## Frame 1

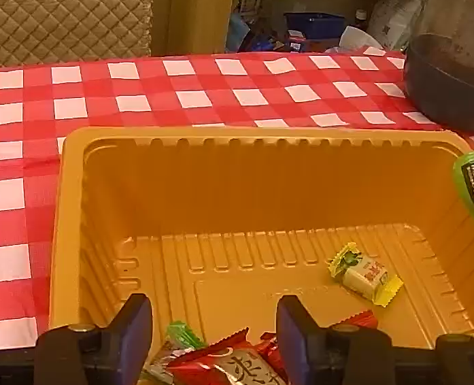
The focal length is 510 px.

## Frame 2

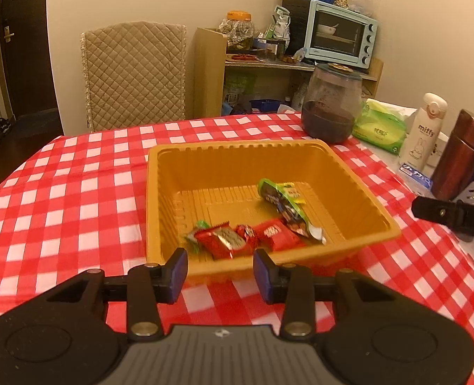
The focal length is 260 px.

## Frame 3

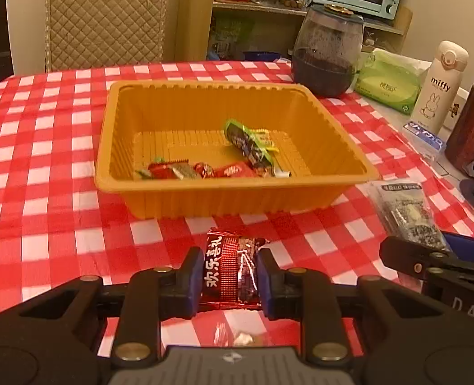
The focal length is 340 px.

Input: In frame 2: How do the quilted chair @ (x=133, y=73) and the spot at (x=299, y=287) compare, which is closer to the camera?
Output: Closer: the spot at (x=299, y=287)
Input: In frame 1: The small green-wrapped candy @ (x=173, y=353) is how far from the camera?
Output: It's about 23.5 cm away.
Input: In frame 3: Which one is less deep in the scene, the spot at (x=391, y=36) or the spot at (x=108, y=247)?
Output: The spot at (x=108, y=247) is closer to the camera.
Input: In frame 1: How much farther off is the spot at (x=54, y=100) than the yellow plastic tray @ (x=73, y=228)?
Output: Depth difference is 18.7 cm.
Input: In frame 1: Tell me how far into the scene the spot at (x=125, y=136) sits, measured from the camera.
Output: The depth is 28.7 cm.
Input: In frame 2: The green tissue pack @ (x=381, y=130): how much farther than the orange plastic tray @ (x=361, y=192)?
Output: by 24.8 cm
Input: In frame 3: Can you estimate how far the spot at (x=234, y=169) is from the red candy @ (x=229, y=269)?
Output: About 22.8 cm apart.
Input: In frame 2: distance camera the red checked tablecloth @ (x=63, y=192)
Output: Maybe 33.6 cm.
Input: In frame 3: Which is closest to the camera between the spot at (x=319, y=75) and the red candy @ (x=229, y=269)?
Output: Should be the red candy @ (x=229, y=269).
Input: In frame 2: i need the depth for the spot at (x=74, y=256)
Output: 25.8 cm or so.
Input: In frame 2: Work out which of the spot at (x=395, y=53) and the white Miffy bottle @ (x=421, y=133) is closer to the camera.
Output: Closer: the white Miffy bottle @ (x=421, y=133)
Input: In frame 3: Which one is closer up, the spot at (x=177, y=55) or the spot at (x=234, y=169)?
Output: Closer: the spot at (x=234, y=169)
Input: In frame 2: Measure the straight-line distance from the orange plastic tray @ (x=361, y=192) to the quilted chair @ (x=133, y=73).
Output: Best guess: 96.2 cm.
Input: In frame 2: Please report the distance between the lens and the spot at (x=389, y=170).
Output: Roughly 47.3 cm.
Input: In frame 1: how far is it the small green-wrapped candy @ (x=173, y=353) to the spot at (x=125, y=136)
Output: 12.6 cm or so.
